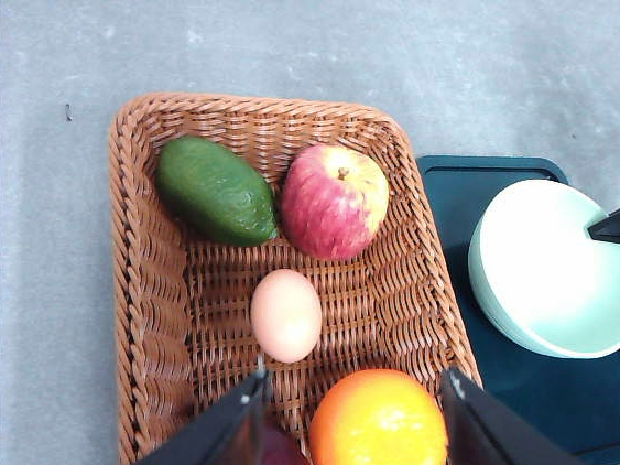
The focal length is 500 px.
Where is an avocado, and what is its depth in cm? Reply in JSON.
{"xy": [208, 186], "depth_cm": 30.1}
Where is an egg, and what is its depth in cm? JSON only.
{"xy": [286, 314], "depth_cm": 29.7}
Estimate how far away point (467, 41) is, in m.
0.538
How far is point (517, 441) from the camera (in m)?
0.090
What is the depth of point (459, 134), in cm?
47.7
